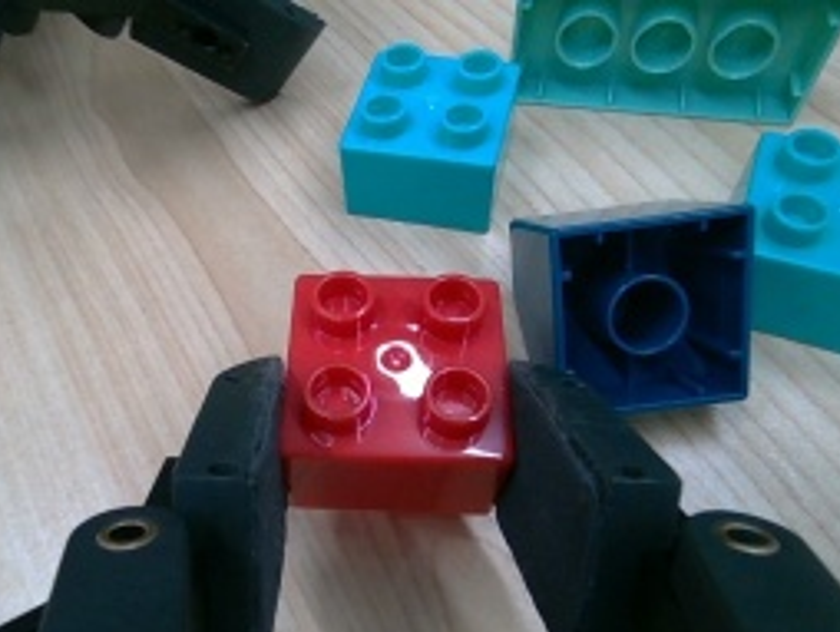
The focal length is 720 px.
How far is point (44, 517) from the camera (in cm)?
13.0
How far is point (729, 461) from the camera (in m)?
0.122
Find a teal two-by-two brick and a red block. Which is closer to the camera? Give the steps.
Teal two-by-two brick: at (431, 110), depth ≈ 14.7 cm
Red block: at (398, 431), depth ≈ 9.1 cm
Comparison: 9.1 < 14.7
Answer: red block
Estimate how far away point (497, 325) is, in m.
0.099
